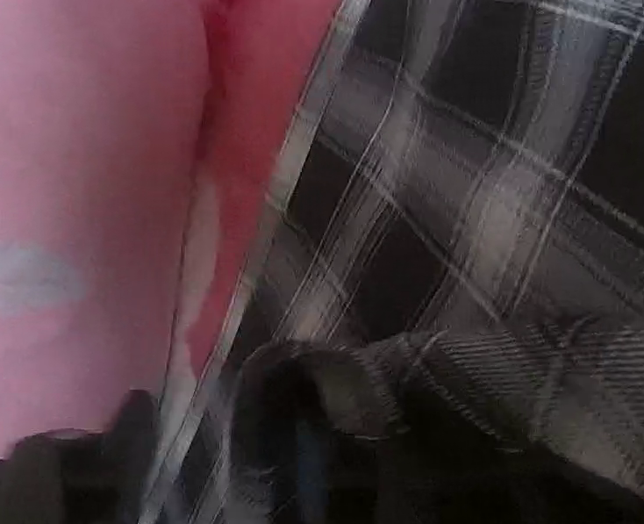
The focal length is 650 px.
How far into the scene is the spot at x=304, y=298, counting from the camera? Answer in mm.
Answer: The depth is 189 mm.
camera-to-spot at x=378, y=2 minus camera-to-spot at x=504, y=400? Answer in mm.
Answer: The spot at x=378, y=2 is 77 mm farther back.
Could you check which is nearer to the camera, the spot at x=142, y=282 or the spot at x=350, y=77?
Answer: It's the spot at x=350, y=77.
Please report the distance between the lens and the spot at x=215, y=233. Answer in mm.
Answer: About 262 mm.
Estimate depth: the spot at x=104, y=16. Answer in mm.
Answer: Looks like 197 mm.
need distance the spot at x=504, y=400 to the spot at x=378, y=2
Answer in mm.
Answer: They're about 124 mm apart.
